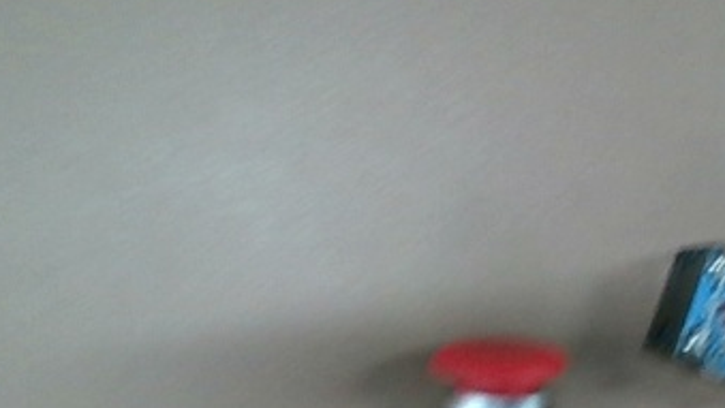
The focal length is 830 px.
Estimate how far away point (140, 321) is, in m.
0.247
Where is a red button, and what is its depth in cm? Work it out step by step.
Location: (484, 364)
Opposite edges: (431, 359), (561, 372)
Span in the image = √((561 - 431)² + (372 - 359)²) = 131 px
Real span ≈ 3.8 cm
Depth = focal length × real span / span in the image = 830 × 3.8 / 131 = 24.1 cm
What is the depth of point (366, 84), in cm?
25.0
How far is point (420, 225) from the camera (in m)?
0.254
